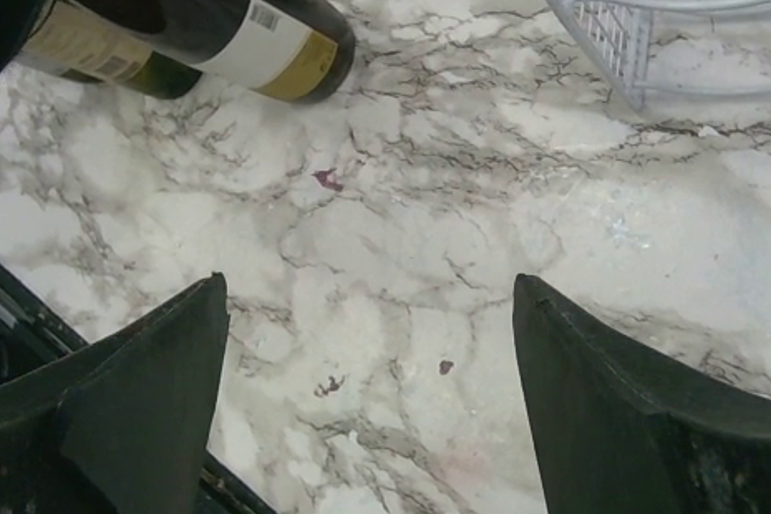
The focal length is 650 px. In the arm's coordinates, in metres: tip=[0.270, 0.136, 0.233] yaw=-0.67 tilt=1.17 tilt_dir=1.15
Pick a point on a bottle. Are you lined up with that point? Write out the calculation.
Bottle: at (213, 7)
Where the gripper would land if lowered vertically: (598, 329)
Error right in the image ≈ -0.153 m
Error up in the image ≈ 0.166 m
Image right, in the arm's axes = (cos(yaw), sin(yaw)) = (cos(-0.67), sin(-0.67)) = (0.784, -0.621)
Image up, in the arm's axes = (-sin(yaw), cos(yaw)) = (0.621, 0.784)
Move = error right * image right + error up * image up = -0.153 * (0.784, -0.621) + 0.166 * (0.621, 0.784) = (-0.017, 0.225) m
Goal = tip + move = (0.270, 0.136) + (-0.017, 0.225) = (0.253, 0.361) m
Distance to move = sqrt((-0.017)^2 + 0.225^2) = 0.226 m
Lined up (within 0.02 m)? 0.226 >= 0.02, so no
